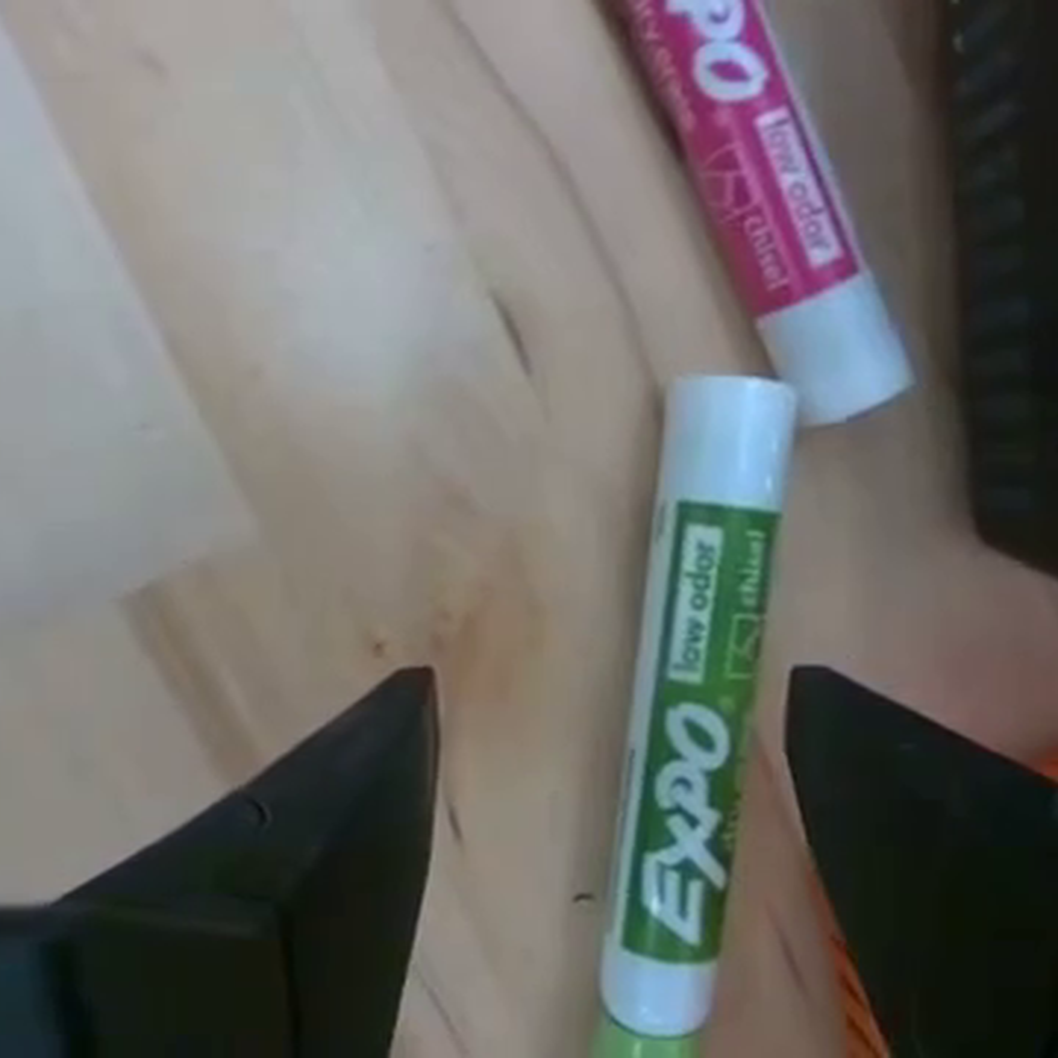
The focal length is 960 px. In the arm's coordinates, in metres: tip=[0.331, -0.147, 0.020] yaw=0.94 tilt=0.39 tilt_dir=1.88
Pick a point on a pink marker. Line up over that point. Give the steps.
Pink marker: pixel (853, 333)
Where the gripper would land: (536, 648)
Offset right in the picture: about 0.041 m
Offset up in the picture: about 0.045 m
Picture right, in the arm's axes = (cos(yaw), sin(yaw)) = (cos(0.94), sin(0.94)) = (0.590, 0.808)
Picture up, in the arm's axes = (-sin(yaw), cos(yaw)) = (-0.808, 0.590)
Move = offset right * picture right + offset up * picture up = 0.041 * (0.590, 0.808) + 0.045 * (-0.808, 0.590) = (-0.012, 0.060) m
Target = tip + move = (0.331, -0.147) + (-0.012, 0.060) = (0.319, -0.087) m
Distance to move = sqrt((-0.012)^2 + 0.060^2) = 0.061 m
Already lined up (within 0.02 m)? 0.061 >= 0.02, so no
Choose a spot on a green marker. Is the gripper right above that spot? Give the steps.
Green marker: pixel (730, 412)
Where the gripper would land: (536, 648)
Offset right in the picture: about 0.023 m
Offset up in the picture: about 0.034 m
Picture right, in the arm's axes = (cos(yaw), sin(yaw)) = (cos(0.94), sin(0.94)) = (0.590, 0.808)
Picture up, in the arm's axes = (-sin(yaw), cos(yaw)) = (-0.808, 0.590)
Move = offset right * picture right + offset up * picture up = 0.023 * (0.590, 0.808) + 0.034 * (-0.808, 0.590) = (-0.014, 0.039) m
Target = tip + move = (0.331, -0.147) + (-0.014, 0.039) = (0.317, -0.108) m
Distance to move = sqrt((-0.014)^2 + 0.039^2) = 0.041 m
Lined up (within 0.02 m)? 0.041 >= 0.02, so no
